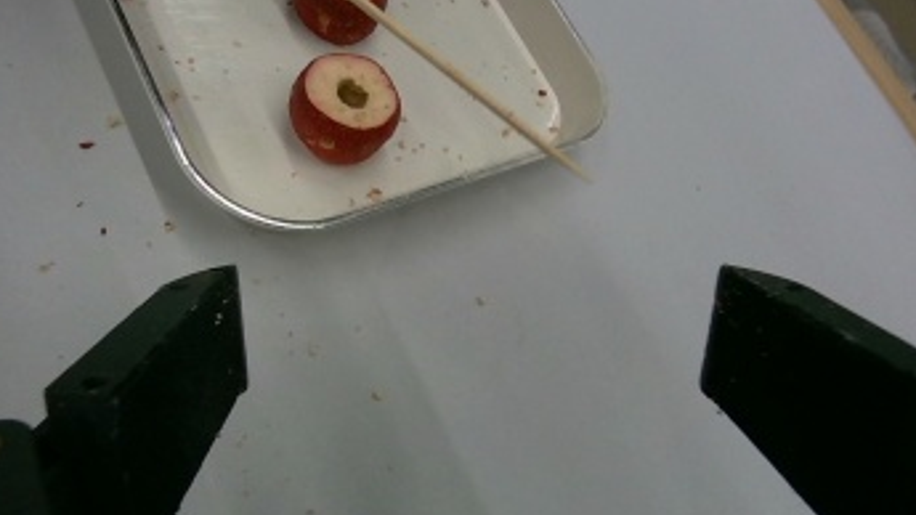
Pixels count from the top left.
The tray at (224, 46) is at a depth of 17.2 centimetres.
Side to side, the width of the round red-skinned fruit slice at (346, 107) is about 3.0 centimetres.
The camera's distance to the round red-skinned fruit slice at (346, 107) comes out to 15.7 centimetres.
